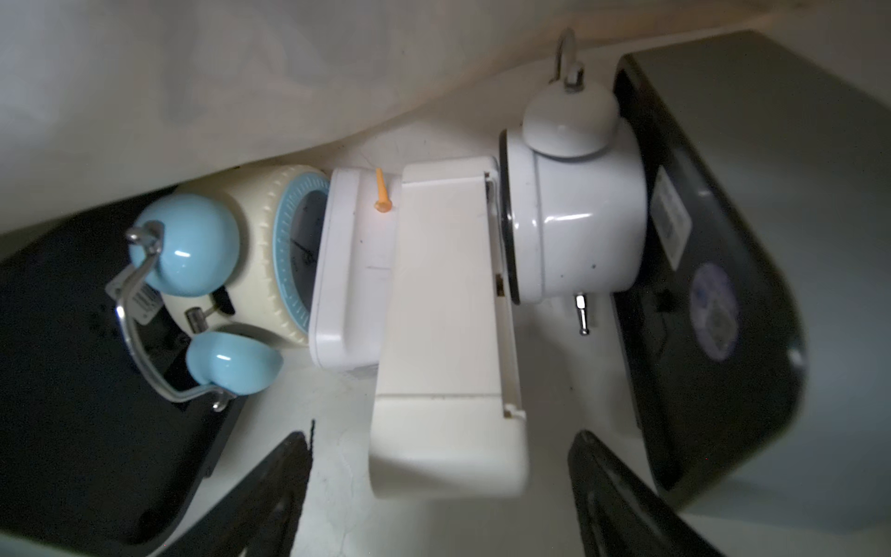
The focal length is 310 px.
(1) What distance is the white bell clock at (573, 226) from the robot's fingertips?
Solution: around 8.4 cm
(2) Does the TCP fall short of the white boxy alarm clock at (444, 313) after 5.6 cm along its heading?
Solution: no
(3) Aligning with the white boxy alarm clock at (444, 313). Lateral correction? Vertical correction?
Solution: right by 0.0 cm; up by 3.0 cm
